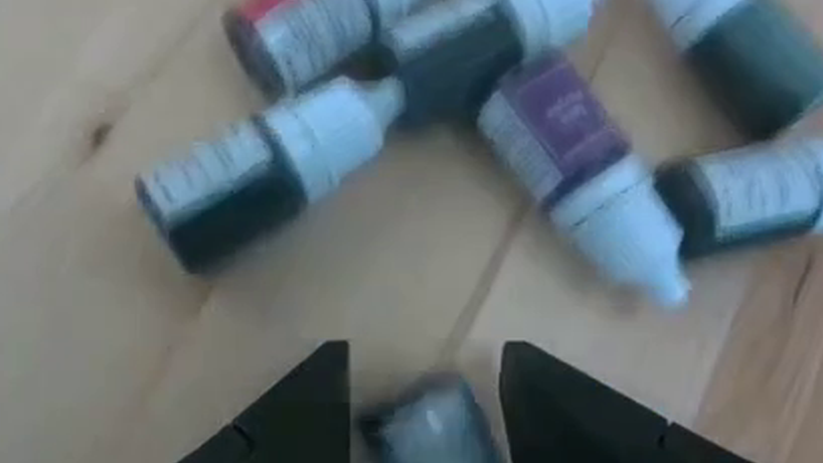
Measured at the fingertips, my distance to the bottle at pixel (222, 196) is 4.3 centimetres.
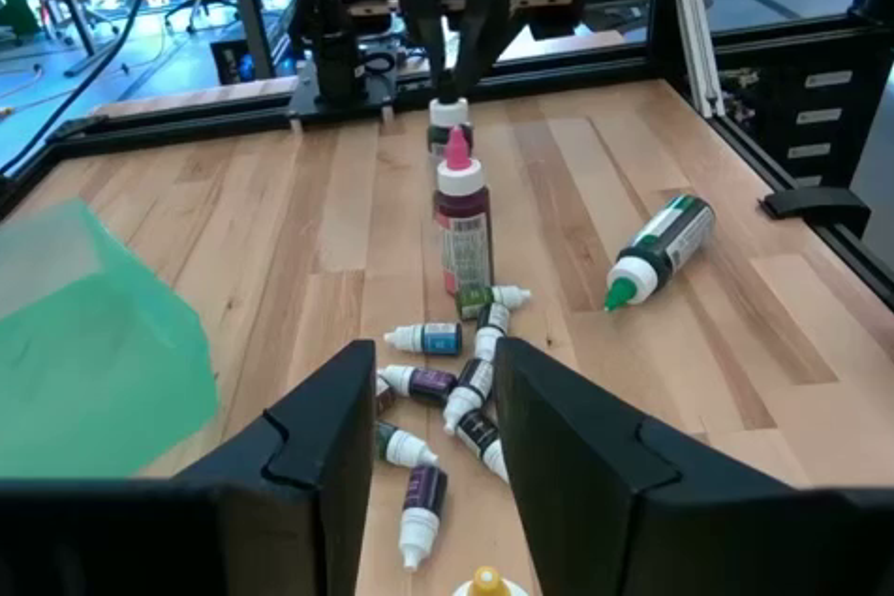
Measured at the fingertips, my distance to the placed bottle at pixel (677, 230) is 33.9 centimetres.
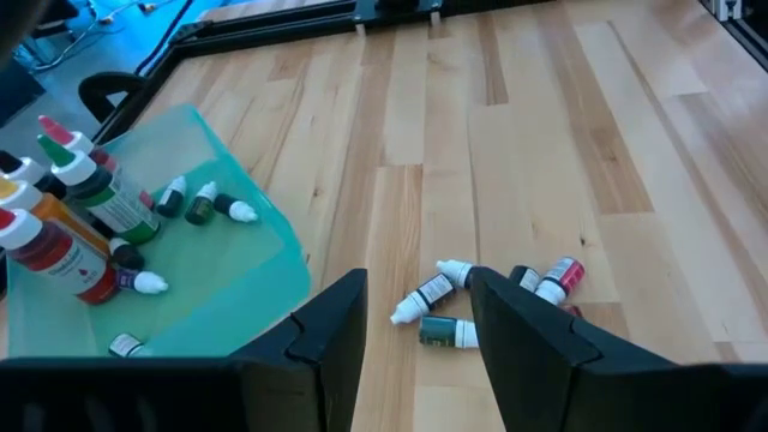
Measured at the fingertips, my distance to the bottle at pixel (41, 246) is 31.5 centimetres.
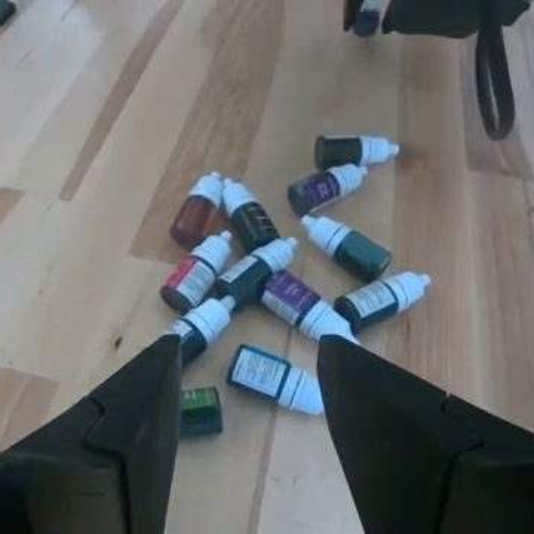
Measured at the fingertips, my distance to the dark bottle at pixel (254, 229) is 13.9 centimetres.
